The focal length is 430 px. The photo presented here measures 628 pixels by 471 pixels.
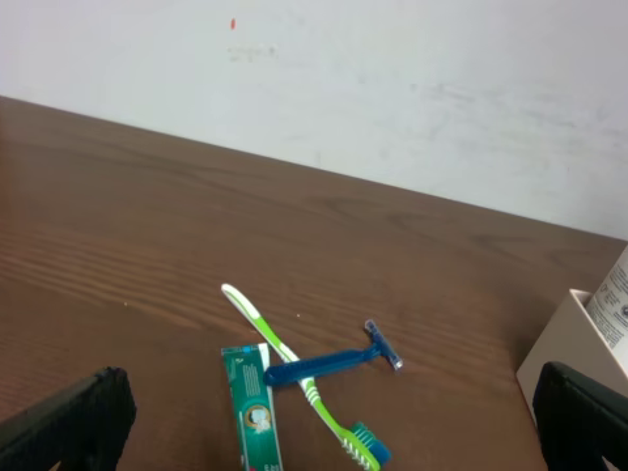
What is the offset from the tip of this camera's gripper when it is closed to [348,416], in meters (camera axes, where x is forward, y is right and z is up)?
(0.187, 0.022, -0.087)

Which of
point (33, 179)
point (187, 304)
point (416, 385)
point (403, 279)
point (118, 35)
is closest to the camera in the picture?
point (416, 385)

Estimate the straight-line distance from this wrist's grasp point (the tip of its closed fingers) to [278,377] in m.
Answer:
0.196

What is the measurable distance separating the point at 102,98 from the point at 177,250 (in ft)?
1.160

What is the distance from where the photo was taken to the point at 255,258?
413 millimetres

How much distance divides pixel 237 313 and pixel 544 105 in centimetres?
45.8

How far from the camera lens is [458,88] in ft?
1.750

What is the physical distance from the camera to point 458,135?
565 mm

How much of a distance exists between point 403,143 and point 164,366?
1.404 feet

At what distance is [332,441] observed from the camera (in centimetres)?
26.3

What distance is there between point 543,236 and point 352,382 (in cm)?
40.4

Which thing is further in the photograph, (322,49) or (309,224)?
(322,49)

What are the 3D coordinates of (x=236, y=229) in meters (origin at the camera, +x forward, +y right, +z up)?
(0.450, -0.082, 0.006)

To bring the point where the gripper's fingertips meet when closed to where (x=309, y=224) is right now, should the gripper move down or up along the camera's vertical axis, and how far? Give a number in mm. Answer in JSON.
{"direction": "up", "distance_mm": 47}

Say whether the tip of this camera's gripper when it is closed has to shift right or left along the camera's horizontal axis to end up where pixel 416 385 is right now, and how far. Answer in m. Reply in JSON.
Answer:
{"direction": "right", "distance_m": 0.075}

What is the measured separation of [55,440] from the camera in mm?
70

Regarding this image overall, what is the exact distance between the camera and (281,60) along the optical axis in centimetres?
55.2

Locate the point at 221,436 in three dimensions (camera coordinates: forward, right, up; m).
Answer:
(0.256, -0.056, -0.121)

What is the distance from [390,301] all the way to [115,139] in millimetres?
437

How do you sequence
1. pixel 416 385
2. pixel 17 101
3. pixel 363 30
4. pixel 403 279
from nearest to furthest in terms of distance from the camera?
pixel 416 385, pixel 403 279, pixel 363 30, pixel 17 101

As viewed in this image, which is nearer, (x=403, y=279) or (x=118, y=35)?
(x=403, y=279)

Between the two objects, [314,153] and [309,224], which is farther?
[314,153]

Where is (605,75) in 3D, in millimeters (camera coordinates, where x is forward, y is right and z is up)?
(499, 351, 193)

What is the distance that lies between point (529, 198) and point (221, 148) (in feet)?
1.470

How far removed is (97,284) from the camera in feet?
1.137

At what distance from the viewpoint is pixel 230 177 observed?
0.552 metres

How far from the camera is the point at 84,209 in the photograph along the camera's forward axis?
43.1cm
